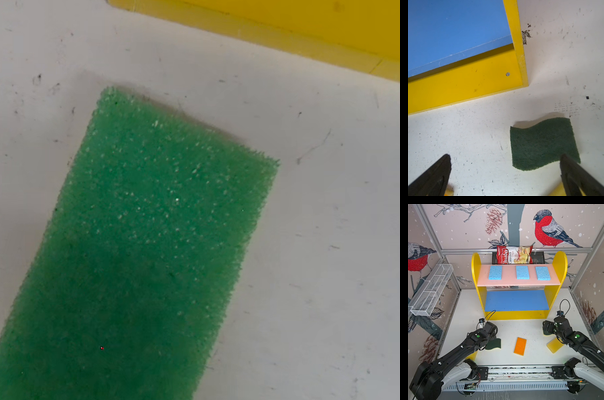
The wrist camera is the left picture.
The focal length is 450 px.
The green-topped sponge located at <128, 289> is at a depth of 0.147 metres.
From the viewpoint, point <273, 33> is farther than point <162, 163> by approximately 0.034 metres.
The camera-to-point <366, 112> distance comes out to 0.206 metres.
